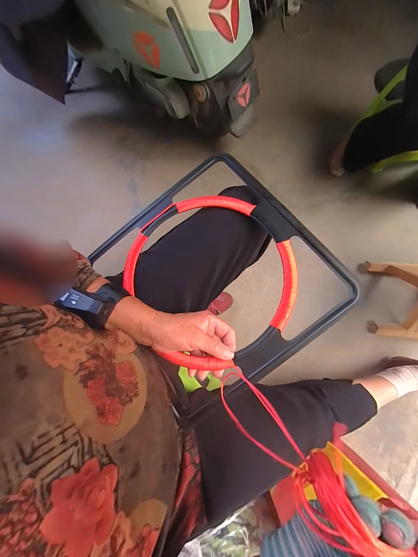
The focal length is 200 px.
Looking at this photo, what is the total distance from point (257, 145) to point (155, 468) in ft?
3.704

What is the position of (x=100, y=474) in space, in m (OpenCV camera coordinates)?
(-0.087, 0.157, 0.164)

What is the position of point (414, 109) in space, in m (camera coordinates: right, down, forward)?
(0.629, -0.517, 0.625)

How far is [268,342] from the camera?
28.9 cm

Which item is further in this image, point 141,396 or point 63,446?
point 141,396

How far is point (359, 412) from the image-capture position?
503 mm

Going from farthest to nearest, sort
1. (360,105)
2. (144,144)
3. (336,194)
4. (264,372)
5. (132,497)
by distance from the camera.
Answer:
(360,105) → (144,144) → (336,194) → (264,372) → (132,497)

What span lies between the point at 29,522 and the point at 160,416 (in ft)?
0.436

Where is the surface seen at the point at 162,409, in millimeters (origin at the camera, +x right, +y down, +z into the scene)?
(-58, 163, 255)

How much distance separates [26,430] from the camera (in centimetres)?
14.8

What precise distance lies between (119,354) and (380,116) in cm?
108.8

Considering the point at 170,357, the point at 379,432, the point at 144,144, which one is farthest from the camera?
the point at 144,144

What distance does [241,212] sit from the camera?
33.0 cm

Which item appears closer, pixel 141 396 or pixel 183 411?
pixel 141 396

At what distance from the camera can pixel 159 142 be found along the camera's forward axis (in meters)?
1.008

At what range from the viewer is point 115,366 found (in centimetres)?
24.5

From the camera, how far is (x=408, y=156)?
87.4 cm

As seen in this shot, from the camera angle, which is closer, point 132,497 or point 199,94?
point 132,497

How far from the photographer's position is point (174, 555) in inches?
10.80

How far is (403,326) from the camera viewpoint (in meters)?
0.687

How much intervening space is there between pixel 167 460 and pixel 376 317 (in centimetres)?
79.2

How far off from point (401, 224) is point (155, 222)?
3.384 feet

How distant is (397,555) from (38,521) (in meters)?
0.241
